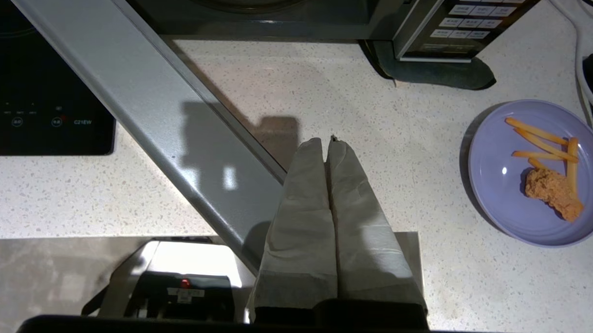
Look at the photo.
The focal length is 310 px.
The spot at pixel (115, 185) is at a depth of 38.0 centimetres.
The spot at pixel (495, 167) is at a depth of 41.3 centimetres.
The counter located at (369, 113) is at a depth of 41.4 centimetres.
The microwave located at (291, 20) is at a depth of 39.0 centimetres.
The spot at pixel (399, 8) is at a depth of 36.4 centimetres.
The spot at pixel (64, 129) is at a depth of 38.7 centimetres.
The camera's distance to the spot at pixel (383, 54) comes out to 41.9 centimetres.
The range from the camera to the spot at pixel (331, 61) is 42.8 centimetres.
